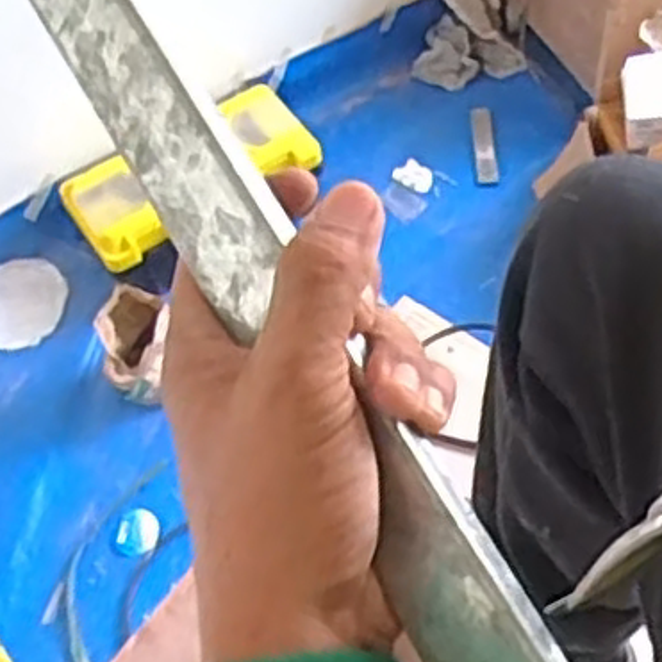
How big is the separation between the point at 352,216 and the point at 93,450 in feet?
5.190

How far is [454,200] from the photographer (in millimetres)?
1931

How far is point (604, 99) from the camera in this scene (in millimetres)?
1841

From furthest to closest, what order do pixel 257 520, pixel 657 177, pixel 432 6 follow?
pixel 432 6 > pixel 657 177 > pixel 257 520

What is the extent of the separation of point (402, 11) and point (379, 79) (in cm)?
13.5

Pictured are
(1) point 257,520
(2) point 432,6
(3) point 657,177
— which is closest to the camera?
(1) point 257,520

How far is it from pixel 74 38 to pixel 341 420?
0.166 meters

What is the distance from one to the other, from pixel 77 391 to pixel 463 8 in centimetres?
99.0

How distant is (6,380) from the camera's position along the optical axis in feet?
5.863

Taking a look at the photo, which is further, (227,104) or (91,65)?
(227,104)

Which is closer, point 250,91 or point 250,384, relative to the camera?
point 250,384

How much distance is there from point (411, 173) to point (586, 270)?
57.03 inches

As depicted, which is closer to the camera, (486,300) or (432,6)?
(486,300)

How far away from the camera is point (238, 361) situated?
1.111ft

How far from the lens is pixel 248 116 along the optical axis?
1811 millimetres

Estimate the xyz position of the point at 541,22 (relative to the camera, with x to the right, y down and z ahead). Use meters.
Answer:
(0.386, -0.566, 1.973)

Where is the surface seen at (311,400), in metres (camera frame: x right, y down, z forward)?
(-0.005, 0.019, 0.313)

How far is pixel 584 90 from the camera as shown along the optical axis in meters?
1.948

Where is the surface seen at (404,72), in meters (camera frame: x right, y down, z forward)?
(0.140, -0.496, 2.080)

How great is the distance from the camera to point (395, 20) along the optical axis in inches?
80.83

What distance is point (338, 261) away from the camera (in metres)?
0.317

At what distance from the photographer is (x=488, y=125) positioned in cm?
207.8

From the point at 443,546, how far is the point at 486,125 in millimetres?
1831
